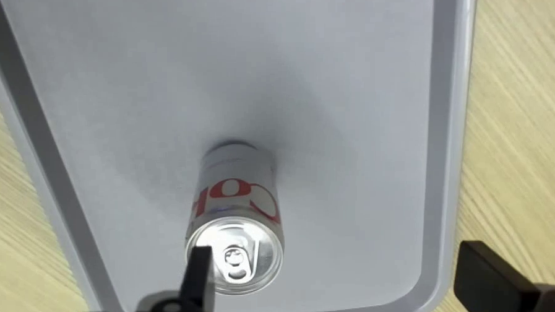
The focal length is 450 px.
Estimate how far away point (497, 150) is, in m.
0.332
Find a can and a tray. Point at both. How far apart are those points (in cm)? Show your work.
Can: at (237, 190), depth ≈ 25.7 cm
Tray: at (357, 147), depth ≈ 32.9 cm
Gap in the image plane ≈ 9.2 cm
Depth gap = 32.9 − 25.7 = 7.2 cm
Straight-line distance = √(gap in the image plane² + depth gap²) = √(9.2² + 7.2²) = 11.7 cm
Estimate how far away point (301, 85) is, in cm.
30.5
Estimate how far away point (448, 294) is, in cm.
40.4
